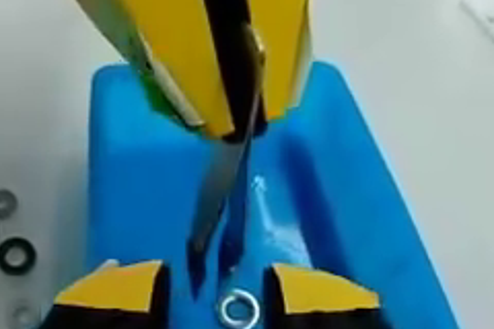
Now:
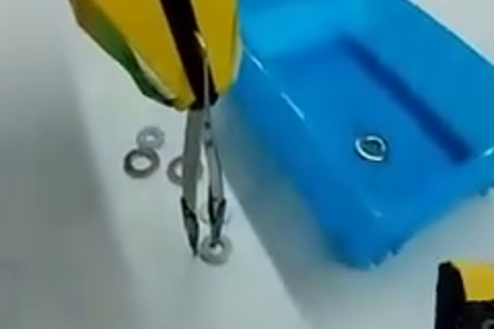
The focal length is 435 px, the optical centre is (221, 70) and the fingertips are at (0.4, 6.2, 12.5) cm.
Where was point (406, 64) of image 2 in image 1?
[340, 204]
